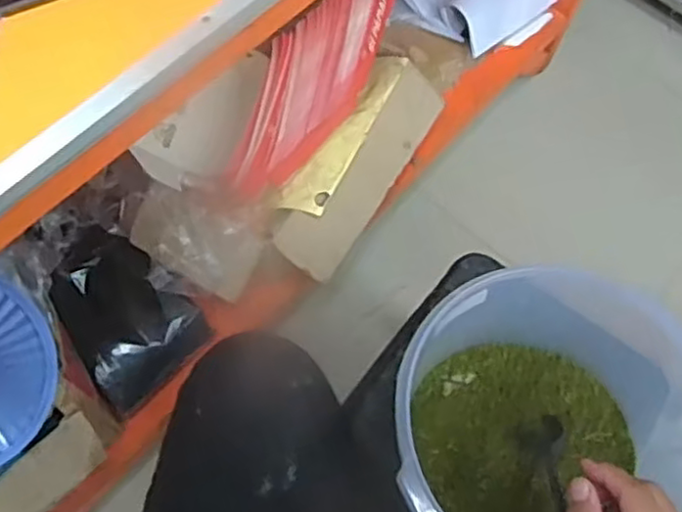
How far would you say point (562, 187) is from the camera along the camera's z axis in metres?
2.067

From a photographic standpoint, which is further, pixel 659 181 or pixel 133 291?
pixel 659 181

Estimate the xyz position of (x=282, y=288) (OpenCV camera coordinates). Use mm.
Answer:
(-94, 50, 1096)

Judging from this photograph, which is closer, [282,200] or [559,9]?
[282,200]

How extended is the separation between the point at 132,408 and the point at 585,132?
150.1 cm

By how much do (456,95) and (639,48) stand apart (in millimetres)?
755

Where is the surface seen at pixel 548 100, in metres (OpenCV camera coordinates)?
(0.603, -0.453, 1.961)

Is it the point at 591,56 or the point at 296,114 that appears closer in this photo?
the point at 296,114

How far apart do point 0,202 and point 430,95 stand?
82.6 centimetres

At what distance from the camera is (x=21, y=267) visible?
857 mm

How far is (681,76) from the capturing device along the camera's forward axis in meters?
1.755

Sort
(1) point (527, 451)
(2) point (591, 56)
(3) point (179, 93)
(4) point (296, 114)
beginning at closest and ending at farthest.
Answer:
(3) point (179, 93) → (1) point (527, 451) → (4) point (296, 114) → (2) point (591, 56)

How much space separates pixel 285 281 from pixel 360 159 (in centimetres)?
22.9

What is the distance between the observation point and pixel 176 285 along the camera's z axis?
1041mm

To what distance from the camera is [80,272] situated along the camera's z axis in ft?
3.340

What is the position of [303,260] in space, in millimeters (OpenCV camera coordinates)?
(-55, 6, 1012)

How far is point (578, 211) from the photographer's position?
208.0cm

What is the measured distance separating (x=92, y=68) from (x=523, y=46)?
1.116 metres

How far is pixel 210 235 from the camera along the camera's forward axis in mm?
977

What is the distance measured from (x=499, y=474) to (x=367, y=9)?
71.1cm

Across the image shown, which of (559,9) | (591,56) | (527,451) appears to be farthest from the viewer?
(591,56)

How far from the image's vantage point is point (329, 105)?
102.0 centimetres

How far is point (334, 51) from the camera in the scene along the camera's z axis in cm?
101.3
